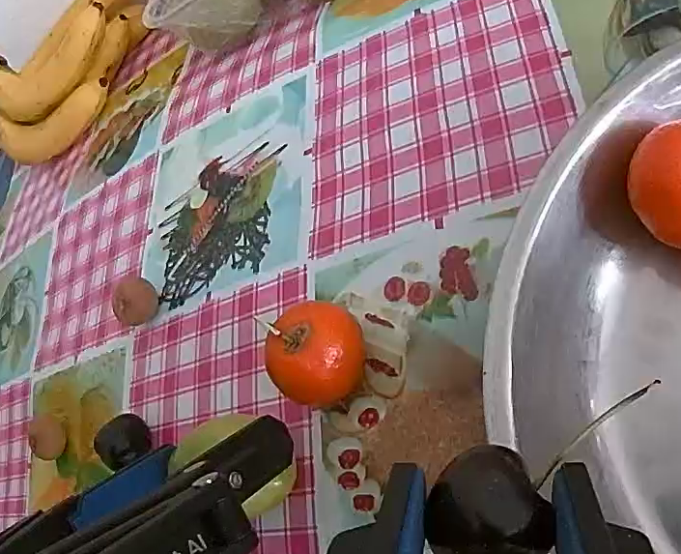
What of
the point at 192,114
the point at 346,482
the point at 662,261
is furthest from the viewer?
the point at 192,114

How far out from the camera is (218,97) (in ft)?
1.14

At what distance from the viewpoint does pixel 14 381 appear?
387 mm

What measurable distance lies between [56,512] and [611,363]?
7.69 inches

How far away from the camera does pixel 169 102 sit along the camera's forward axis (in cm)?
38.8

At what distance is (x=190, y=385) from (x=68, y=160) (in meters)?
0.31

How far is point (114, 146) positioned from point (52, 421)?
0.662 feet

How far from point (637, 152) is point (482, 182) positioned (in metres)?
0.07

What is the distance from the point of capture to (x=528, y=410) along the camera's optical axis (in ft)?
0.49

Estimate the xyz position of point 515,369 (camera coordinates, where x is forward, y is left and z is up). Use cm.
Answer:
(15.1, -4.6, -2.5)

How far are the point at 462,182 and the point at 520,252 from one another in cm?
6.9

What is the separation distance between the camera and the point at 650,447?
146 millimetres

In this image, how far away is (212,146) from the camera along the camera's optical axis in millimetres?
333

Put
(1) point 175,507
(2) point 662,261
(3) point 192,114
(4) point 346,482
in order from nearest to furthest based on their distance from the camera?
(1) point 175,507 → (2) point 662,261 → (4) point 346,482 → (3) point 192,114

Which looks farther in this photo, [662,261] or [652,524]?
[662,261]

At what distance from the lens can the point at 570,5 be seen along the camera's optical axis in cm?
22.9

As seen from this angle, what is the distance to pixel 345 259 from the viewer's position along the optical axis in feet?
0.79

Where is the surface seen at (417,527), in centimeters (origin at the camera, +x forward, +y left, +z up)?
(9.8, -1.2, -4.4)

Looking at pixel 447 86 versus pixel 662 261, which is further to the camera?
pixel 447 86

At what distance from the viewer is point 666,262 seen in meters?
0.16

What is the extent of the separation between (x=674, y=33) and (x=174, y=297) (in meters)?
0.26

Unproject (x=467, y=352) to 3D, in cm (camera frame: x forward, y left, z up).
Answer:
(19.5, -4.2, -2.5)

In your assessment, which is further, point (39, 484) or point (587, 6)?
point (39, 484)
